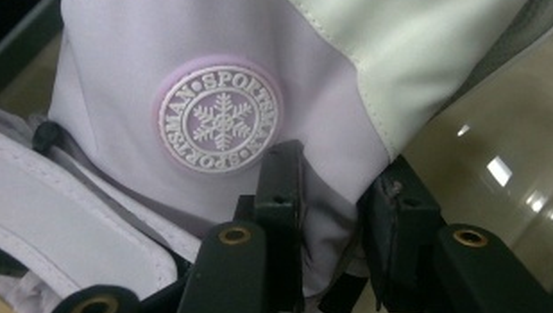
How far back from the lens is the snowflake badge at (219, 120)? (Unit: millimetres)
That's 80mm.
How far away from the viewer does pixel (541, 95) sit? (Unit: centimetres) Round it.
Approximately 16cm.
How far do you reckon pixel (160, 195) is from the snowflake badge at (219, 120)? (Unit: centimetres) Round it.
Just about 2cm.
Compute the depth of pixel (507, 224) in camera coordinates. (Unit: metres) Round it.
I'd say 0.15m.
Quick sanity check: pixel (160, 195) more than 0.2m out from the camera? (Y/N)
N.
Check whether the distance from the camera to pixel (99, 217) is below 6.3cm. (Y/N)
N.
